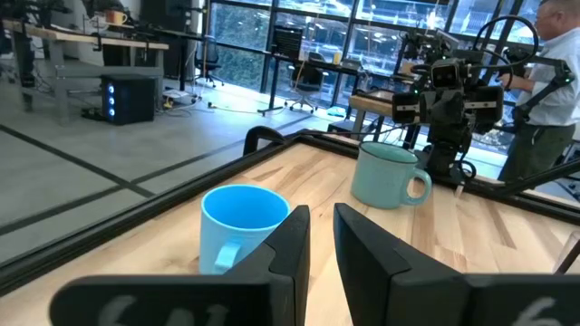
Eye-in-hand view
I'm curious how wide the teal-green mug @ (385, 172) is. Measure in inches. 5.5 inches
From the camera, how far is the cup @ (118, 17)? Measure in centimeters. 303.4 centimeters
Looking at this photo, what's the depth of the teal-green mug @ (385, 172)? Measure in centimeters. 50.7 centimeters
